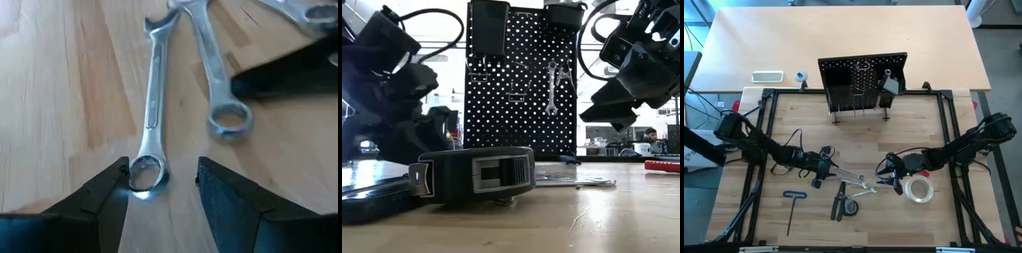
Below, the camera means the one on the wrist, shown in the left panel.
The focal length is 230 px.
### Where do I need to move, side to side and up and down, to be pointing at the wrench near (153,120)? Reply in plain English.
To aim the arm at the wrench near (153,120), jog it 6 millimeters left and 15 millimeters up.

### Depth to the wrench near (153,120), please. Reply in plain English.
From the look of it, the wrench near (153,120) is 130 millimeters from the camera.

